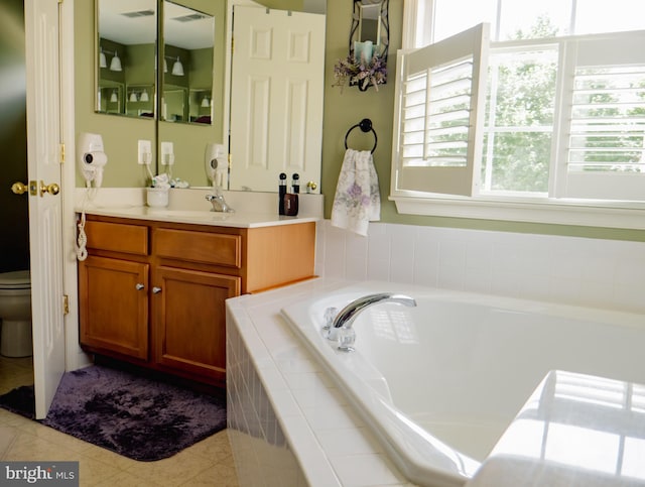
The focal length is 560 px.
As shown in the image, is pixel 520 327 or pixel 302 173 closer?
pixel 520 327

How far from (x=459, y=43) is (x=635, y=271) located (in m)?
1.17

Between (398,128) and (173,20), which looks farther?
(173,20)

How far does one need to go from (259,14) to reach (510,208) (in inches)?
66.9

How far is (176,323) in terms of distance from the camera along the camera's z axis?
2.65 metres

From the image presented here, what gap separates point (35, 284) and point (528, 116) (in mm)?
2292

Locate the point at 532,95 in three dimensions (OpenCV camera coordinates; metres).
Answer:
(0.96, -0.68, 2.53)

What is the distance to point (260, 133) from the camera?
3.07m

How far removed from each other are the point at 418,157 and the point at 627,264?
0.98 m

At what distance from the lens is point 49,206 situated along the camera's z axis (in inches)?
101

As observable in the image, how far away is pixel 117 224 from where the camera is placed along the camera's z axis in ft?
9.26

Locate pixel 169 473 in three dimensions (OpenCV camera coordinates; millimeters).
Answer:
(-555, 835, 2018)

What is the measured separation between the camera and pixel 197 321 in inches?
102

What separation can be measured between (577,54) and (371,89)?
3.16ft

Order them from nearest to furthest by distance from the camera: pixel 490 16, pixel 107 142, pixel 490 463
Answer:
pixel 490 463 < pixel 490 16 < pixel 107 142

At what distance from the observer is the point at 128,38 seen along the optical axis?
3174 millimetres

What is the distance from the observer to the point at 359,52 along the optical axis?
8.95 feet

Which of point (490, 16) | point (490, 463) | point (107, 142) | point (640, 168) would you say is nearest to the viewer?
point (490, 463)

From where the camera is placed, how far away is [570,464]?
661 millimetres

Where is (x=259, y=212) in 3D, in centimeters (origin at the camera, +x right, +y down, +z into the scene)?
(-35, -17, 308)

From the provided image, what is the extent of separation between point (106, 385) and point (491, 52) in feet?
8.02

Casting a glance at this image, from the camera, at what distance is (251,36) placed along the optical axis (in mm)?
3061

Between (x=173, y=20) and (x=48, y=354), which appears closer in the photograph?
(x=48, y=354)
